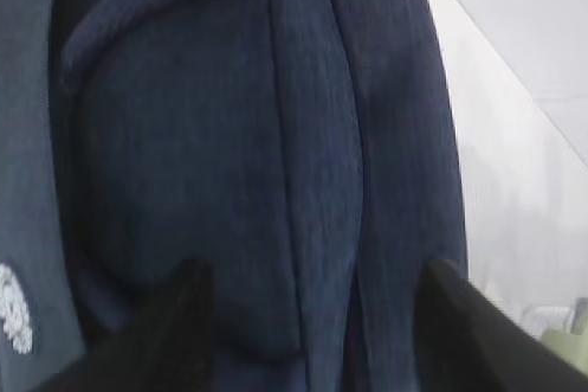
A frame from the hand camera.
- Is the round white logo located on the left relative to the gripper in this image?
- Yes.
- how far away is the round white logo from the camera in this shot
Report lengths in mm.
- 219 millimetres.
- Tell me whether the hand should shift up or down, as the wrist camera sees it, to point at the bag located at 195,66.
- Up.
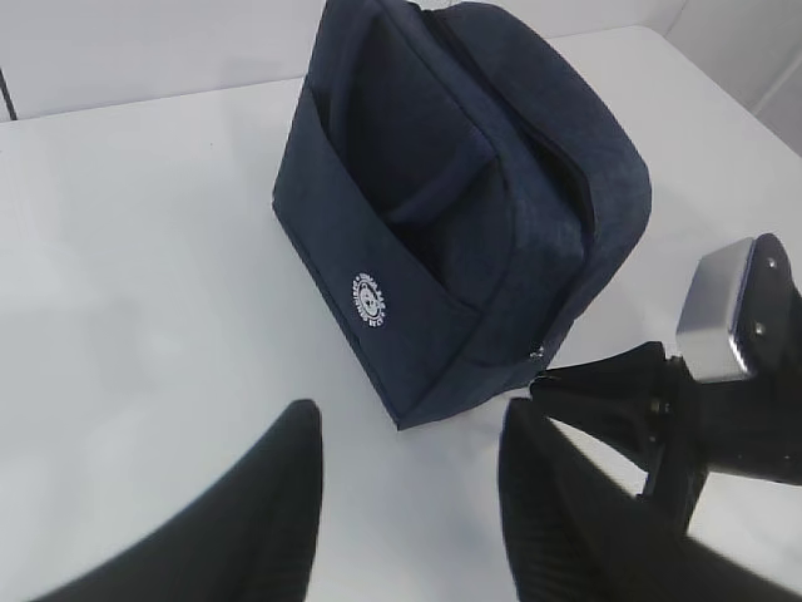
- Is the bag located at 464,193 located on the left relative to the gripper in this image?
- No.
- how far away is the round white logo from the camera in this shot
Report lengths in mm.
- 377 millimetres.
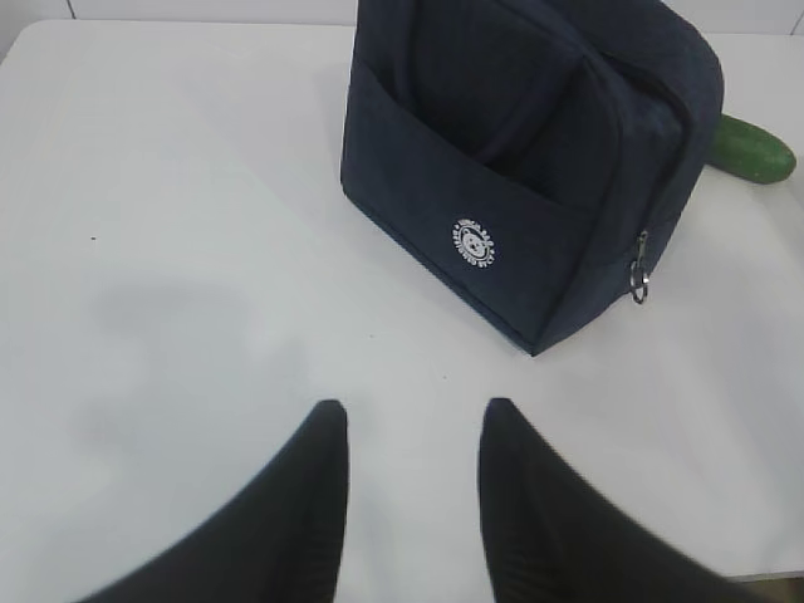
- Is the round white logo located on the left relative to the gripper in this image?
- No.
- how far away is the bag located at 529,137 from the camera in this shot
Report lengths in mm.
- 323 millimetres.
